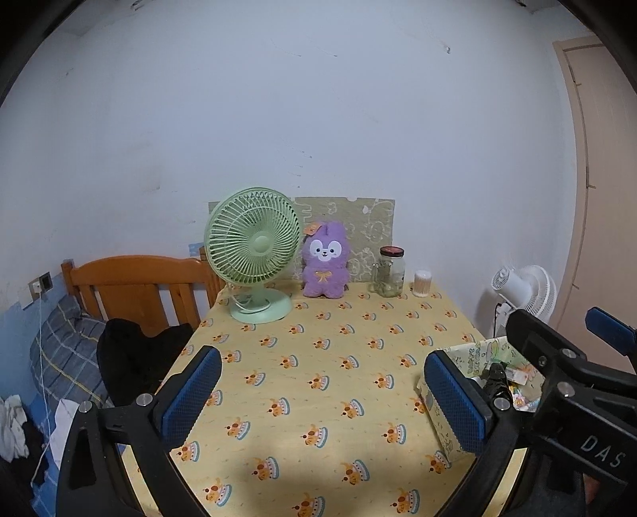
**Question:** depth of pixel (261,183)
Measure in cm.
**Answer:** 69.1 cm

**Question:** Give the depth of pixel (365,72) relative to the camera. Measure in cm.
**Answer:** 55.7 cm

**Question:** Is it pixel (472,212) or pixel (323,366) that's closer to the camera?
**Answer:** pixel (323,366)

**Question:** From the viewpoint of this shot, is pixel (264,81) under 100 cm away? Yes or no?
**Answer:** yes

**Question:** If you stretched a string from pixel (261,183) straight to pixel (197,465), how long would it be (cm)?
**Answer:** 71.6 cm

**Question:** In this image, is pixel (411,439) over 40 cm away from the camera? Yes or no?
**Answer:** no

